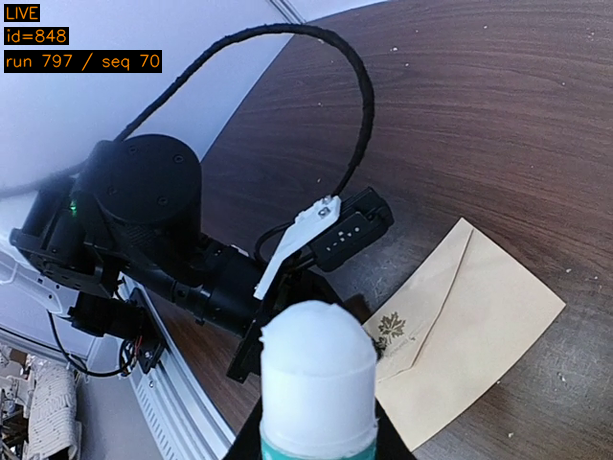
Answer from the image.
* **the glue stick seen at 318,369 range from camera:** 5.2 cm
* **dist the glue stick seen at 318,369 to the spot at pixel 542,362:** 20.0 cm
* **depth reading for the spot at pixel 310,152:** 42.1 cm
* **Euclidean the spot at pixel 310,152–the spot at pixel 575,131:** 31.4 cm
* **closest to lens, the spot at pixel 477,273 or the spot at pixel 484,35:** the spot at pixel 477,273
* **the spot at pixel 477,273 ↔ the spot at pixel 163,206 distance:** 21.6 cm
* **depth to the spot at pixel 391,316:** 25.1 cm
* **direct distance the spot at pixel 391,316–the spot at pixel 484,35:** 35.9 cm
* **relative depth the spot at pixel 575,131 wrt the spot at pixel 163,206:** 6.7 cm
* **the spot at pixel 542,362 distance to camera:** 16.5 cm
